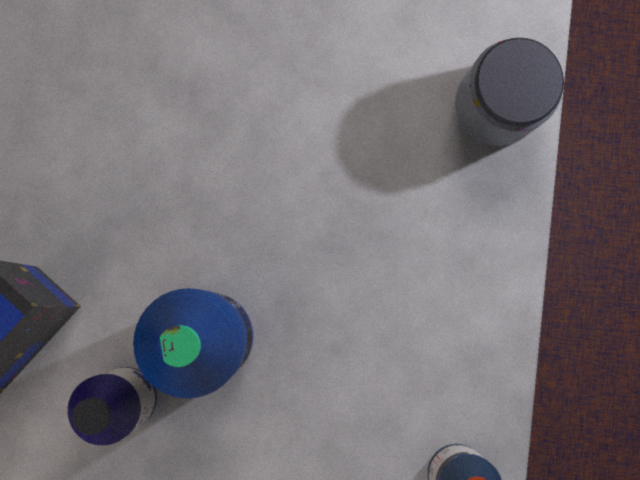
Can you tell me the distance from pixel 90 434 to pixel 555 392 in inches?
48.06

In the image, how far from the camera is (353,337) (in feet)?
3.761

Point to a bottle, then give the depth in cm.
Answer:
(111, 405), 96.6 cm

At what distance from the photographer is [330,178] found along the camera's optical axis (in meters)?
1.156

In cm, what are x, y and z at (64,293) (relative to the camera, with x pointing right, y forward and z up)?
(-25.3, 112.9, -5.3)

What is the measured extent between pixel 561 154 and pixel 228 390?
1.067m

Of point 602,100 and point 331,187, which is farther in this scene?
point 602,100

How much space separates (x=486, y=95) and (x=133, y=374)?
1.382 feet

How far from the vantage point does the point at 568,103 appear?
2028 millimetres

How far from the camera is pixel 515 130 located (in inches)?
41.73

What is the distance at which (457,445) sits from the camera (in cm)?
112.6

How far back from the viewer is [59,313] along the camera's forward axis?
3.497 feet

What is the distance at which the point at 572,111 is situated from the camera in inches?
79.80

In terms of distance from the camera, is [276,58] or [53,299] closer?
[53,299]

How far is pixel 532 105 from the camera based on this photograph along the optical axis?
1042 mm

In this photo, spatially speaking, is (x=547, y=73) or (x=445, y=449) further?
(x=445, y=449)

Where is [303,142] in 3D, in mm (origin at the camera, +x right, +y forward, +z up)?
(-17, 1157, 99)

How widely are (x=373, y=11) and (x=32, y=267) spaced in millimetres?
428
